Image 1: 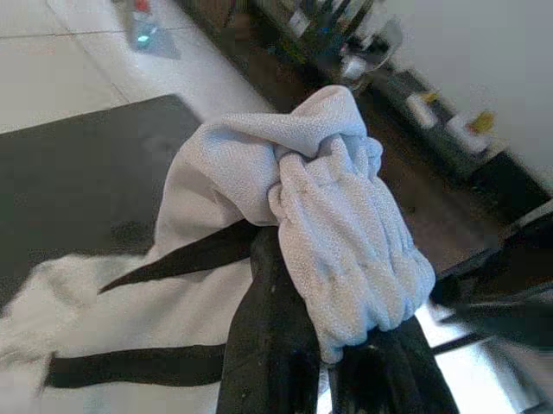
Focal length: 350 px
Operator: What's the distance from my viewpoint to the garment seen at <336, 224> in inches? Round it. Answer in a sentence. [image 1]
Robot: The camera is 3 inches from the garment seen at <336, 224>.
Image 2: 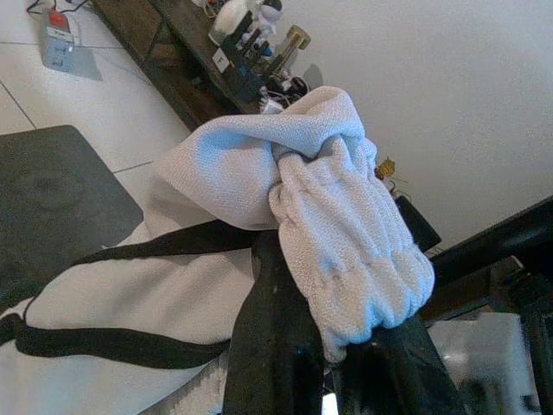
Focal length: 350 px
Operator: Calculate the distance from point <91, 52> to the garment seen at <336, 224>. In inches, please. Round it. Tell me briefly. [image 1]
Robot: Roughly 53 inches.
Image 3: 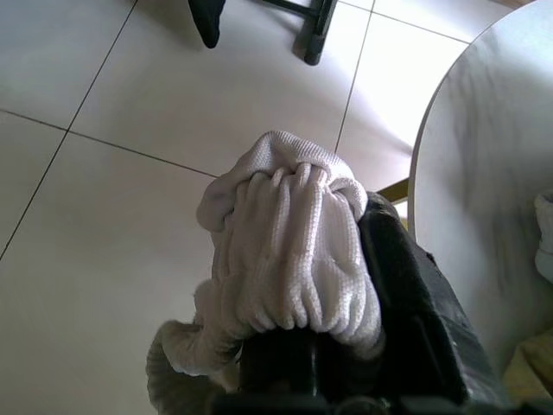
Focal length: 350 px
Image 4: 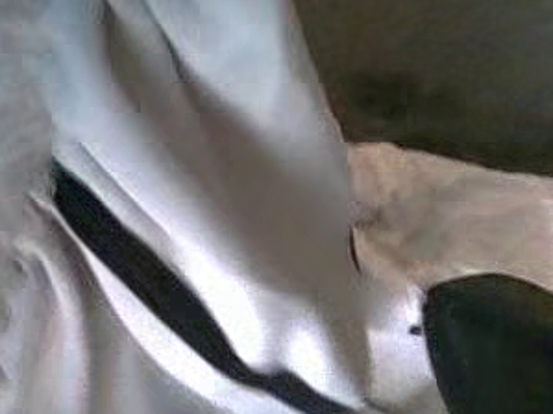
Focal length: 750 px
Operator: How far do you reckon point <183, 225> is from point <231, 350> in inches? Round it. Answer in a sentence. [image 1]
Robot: The distance is about 3 inches.
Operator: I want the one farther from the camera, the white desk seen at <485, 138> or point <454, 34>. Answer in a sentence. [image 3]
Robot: It would be point <454, 34>.
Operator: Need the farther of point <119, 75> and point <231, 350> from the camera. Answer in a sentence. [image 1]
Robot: My answer is point <119, 75>.
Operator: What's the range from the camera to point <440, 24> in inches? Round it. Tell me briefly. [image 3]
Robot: Around 41 inches.
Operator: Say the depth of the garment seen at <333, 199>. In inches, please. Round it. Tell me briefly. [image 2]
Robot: Close to 3 inches.
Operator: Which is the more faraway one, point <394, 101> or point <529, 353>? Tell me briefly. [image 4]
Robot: Looks like point <394, 101>.
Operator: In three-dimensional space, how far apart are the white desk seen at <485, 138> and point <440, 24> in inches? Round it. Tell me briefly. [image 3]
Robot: Roughly 36 inches.
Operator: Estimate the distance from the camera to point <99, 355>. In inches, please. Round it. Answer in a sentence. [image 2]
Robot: It's roughly 5 inches from the lens.
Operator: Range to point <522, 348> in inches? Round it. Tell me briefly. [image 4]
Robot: Estimated at 3 inches.
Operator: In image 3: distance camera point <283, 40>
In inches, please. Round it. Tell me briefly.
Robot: Looks like 37 inches.
